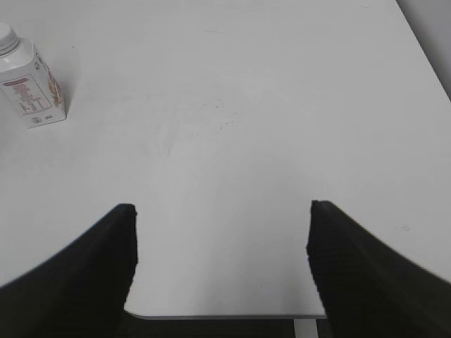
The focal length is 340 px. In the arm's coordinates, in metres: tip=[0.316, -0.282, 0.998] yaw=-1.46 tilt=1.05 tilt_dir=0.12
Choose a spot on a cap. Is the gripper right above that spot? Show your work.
Cap: at (7, 39)
Spot straight below the gripper: (226, 336)
Error right in the picture: about -0.224 m
Error up in the picture: about 0.270 m
Picture right, in the arm's axes = (cos(yaw), sin(yaw)) = (cos(-1.46), sin(-1.46)) = (0.111, -0.994)
Picture up, in the arm's axes = (-sin(yaw), cos(yaw)) = (0.994, 0.111)
Move = error right * picture right + error up * picture up = -0.224 * (0.111, -0.994) + 0.270 * (0.994, 0.111) = (0.244, 0.253) m
Goal = tip + move = (0.316, -0.282) + (0.244, 0.253) = (0.560, -0.029) m
Distance to move = sqrt(0.244^2 + 0.253^2) = 0.351 m
Lined up (within 0.02 m)? 0.351 >= 0.02, so no
